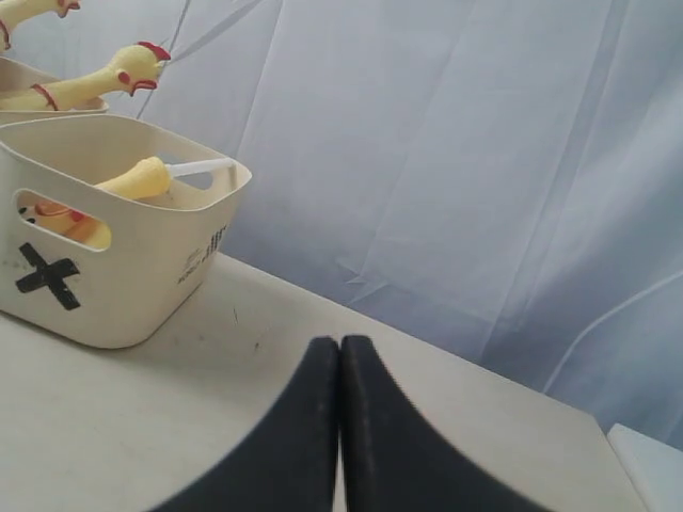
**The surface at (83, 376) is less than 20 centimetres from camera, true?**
no

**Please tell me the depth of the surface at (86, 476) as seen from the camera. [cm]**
33.7 centimetres

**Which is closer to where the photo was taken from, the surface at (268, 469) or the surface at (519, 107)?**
the surface at (268, 469)

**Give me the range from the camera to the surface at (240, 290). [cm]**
63.9 centimetres

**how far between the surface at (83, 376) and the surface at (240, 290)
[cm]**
24.2 centimetres

